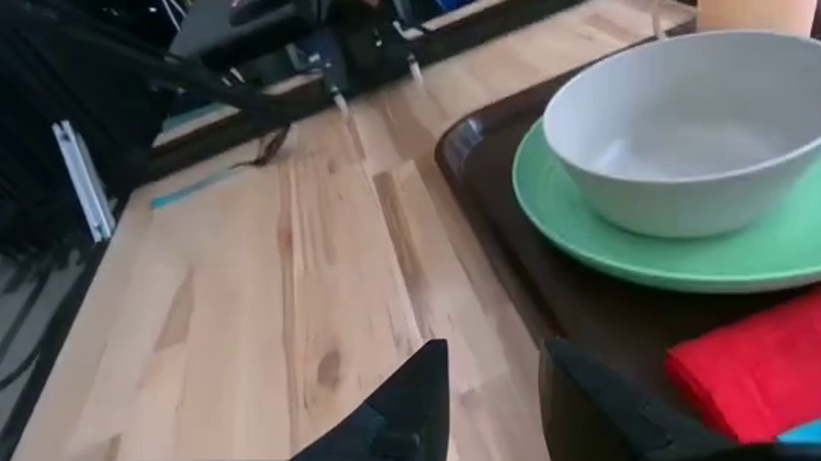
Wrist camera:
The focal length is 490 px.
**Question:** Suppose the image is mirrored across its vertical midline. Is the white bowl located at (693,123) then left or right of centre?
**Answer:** Left.

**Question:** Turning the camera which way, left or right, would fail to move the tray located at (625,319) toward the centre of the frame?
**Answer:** Left.

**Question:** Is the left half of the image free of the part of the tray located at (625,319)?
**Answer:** Yes.

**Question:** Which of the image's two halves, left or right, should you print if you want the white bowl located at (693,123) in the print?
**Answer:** Right.

